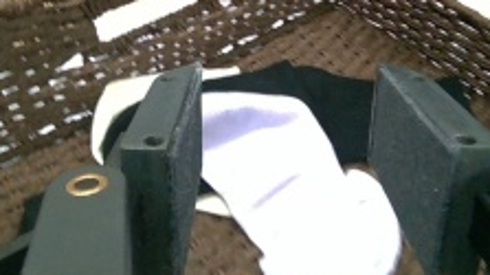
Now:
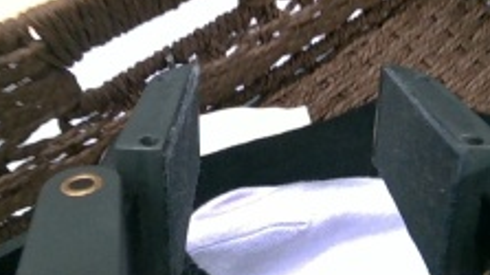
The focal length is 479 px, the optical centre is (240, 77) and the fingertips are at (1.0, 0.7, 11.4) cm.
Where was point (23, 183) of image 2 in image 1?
[55, 97]
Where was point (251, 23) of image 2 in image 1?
[204, 12]
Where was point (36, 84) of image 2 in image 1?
[76, 26]
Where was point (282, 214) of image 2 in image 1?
[215, 107]
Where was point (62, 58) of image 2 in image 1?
[92, 12]
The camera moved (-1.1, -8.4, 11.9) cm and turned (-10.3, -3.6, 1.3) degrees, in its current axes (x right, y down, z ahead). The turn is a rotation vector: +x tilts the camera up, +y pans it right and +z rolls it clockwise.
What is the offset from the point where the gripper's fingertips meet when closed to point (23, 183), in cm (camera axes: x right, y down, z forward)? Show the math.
In image 1: (55, 97)
Lens distortion: small
With the camera's turn undone = (55, 97) rotated by (10.3, 3.6, -1.3) degrees = (87, 15)
Disparity in y = 15 - 183 = -168 px
Pixels from centre = 15 - 77 = -62 px
Depth = (focal length * move down - pixels from centre * move ahead) / disparity = (479 * (-8.4) - (-62) * 11.9) / (-168) = (-4023.6 - (-737.8)) / (-168) = -3285.8 / (-168) = 19.6 cm
Right of the camera = (x - centre x) * depth / focal length = (23 - 240) * 19.6 / 479 = -8.9 cm
Down from the camera = (y - centre y) * depth / focal length = (183 - 77) * 19.6 / 479 = 4.3 cm
Offset = (right, down, depth) - fingertips = (-8.9, 4.3, 19.6) - (1.0, 0.7, 11.4) = (-9.9, 3.6, 8.2) cm
Would closing now pinch that exact spot? no
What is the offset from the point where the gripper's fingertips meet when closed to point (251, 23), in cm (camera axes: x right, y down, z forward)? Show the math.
In image 1: (204, 12)
Lens distortion: small
With the camera's turn undone = (204, 12) rotated by (10.3, 3.6, -1.3) degrees = (231, -78)
Disparity in y = -78 - 23 = -101 px
Pixels from centre = -78 - 77 = -155 px
Depth = (focal length * move down - pixels from centre * move ahead) / disparity = (479 * (-8.4) - (-155) * 11.9) / (-101) = (-4023.6 - (-1844.5)) / (-101) = -2179.1 / (-101) = 21.6 cm
Right of the camera = (x - centre x) * depth / focal length = (251 - 240) * 21.6 / 479 = 0.5 cm
Down from the camera = (y - centre y) * depth / focal length = (23 - 77) * 21.6 / 479 = -2.4 cm
Offset = (right, down, depth) - fingertips = (0.5, -2.4, 21.6) - (1.0, 0.7, 11.4) = (-0.5, -3.1, 10.2) cm
Would closing now pinch that exact spot? no
